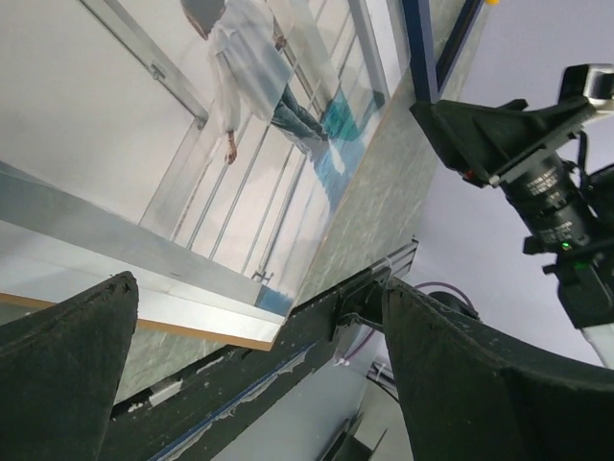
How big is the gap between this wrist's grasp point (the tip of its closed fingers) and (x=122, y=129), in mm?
93

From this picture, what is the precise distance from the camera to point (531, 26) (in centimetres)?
72.9

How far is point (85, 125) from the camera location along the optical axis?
0.159 meters

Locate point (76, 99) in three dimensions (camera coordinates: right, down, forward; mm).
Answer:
(-89, -50, 152)

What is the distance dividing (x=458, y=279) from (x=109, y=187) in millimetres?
775

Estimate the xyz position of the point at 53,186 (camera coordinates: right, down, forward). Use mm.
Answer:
(-100, -17, 156)

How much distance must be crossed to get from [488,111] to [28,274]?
35.2 cm

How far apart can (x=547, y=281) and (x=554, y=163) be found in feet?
1.572

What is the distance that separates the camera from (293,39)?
0.257m

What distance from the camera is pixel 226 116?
0.229 m

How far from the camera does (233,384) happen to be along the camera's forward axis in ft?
1.201

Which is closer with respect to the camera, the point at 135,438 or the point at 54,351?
the point at 54,351

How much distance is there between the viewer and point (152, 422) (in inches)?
10.86

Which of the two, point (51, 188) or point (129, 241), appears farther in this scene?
point (129, 241)

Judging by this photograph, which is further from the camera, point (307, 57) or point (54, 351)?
point (307, 57)

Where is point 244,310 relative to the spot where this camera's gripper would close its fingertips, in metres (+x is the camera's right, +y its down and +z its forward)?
(-0.033, 0.045, 0.176)

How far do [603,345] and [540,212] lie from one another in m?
0.166

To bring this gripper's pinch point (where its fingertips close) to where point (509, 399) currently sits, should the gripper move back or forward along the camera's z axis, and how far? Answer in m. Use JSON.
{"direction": "back", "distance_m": 0.079}

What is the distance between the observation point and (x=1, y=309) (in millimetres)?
157

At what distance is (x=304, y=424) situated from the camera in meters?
0.611

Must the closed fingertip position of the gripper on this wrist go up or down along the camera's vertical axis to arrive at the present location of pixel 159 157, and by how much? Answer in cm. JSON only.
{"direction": "up", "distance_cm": 5.4}

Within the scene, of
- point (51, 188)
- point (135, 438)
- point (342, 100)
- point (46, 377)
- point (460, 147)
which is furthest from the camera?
point (460, 147)

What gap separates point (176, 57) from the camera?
0.608 feet

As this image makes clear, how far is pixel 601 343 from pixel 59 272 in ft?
1.606

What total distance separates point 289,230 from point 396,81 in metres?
0.204

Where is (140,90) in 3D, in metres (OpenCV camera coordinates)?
(-0.073, -0.061, 0.175)

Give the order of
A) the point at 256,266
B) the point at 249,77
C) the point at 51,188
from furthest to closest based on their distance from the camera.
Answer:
the point at 256,266 → the point at 249,77 → the point at 51,188
